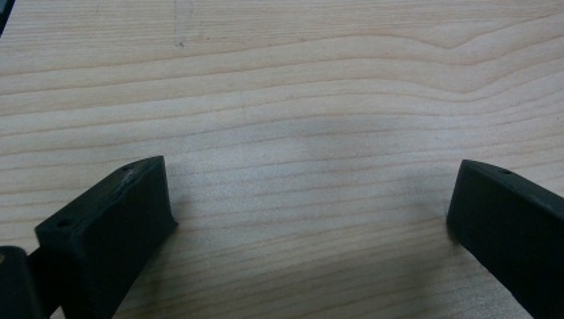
1. Give the depth of the surface at (311, 201) relative to the camera. Tell me briefly.
Maybe 10.0cm.
2. What distance is the surface at (166, 142) from the camera at? Tell me briefly.
Around 11.1cm.
3. Which of the surface at (379, 80) and the surface at (129, 188) is the camera farther from? Tell me briefly.
The surface at (379, 80).
